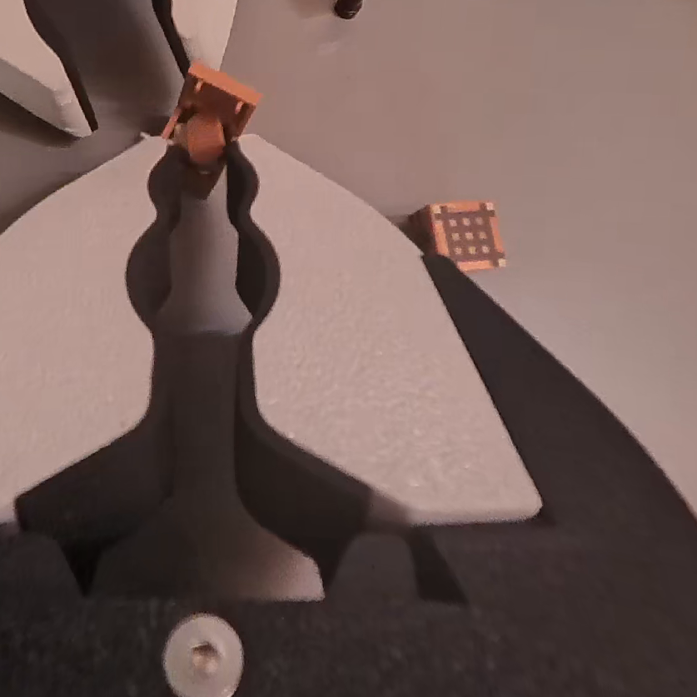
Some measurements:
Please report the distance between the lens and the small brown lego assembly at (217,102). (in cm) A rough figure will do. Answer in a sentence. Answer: The distance between the lens and the small brown lego assembly at (217,102) is 13cm.
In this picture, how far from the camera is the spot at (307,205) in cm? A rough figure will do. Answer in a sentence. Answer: The spot at (307,205) is at a depth of 10cm.
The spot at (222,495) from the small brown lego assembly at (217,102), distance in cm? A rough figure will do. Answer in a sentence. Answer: Going straight from the spot at (222,495) to the small brown lego assembly at (217,102) covers 8cm.
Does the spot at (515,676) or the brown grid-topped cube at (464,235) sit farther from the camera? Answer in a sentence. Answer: In this photo, of the spot at (515,676) and the brown grid-topped cube at (464,235), the more distant one is the brown grid-topped cube at (464,235).
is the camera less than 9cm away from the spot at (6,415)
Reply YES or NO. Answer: YES
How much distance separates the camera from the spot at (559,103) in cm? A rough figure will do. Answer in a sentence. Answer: The range from the camera to the spot at (559,103) is 19cm.
